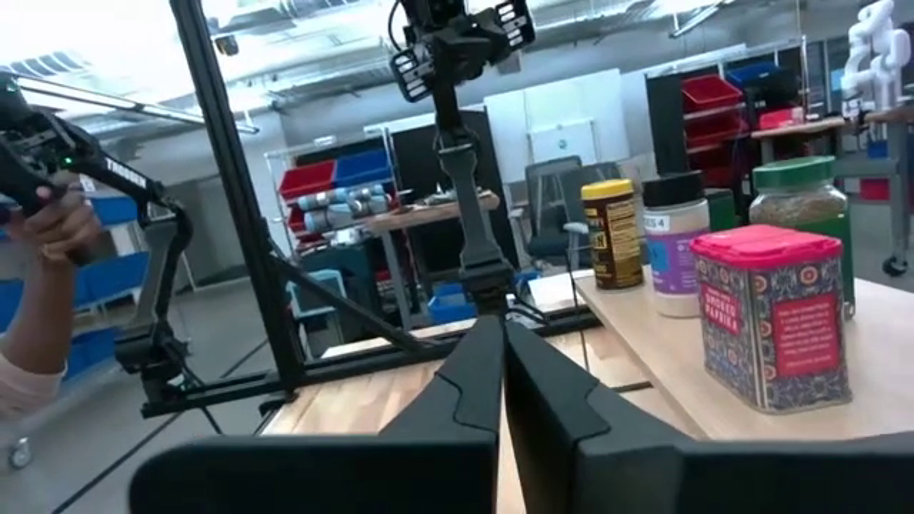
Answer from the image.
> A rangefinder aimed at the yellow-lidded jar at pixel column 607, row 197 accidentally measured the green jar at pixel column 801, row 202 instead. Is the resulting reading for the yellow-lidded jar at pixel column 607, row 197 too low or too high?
too low
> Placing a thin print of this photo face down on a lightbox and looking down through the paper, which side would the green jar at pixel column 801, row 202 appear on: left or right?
left
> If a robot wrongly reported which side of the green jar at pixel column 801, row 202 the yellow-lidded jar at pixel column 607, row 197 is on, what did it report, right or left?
right
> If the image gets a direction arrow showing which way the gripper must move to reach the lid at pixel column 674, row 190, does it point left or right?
right
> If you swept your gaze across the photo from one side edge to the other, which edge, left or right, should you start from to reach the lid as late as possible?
left
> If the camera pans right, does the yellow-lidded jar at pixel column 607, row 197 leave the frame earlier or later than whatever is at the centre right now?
later
